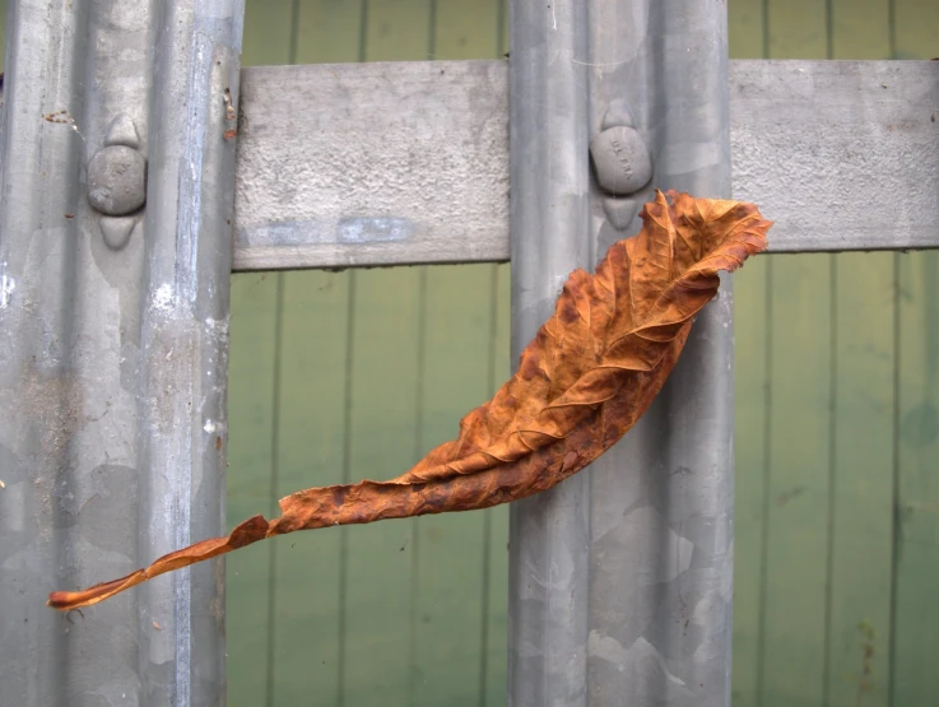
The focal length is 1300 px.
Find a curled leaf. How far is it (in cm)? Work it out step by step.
Pixel: (543, 391)
Edges: (54, 605), (767, 228)
Apparent span = √((767 − 54)² + (605 − 228)²) = 807 px
True span ≈ 23.5 cm
Distance from the camera = focal length × true span / apparent span = 1300 × 23.5 / 807 = 37.9 cm
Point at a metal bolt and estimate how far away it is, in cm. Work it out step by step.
Pixel: (621, 161)
Edges: (610, 128), (631, 192)
Apparent span = √((631 − 610)² + (192 − 128)²) = 67 px
True span ≈ 2.1 cm
Distance from the camera = focal length × true span / apparent span = 1300 × 2.1 / 67 = 40.7 cm
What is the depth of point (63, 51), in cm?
41.5
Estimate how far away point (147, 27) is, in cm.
41.8
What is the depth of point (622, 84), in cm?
40.7
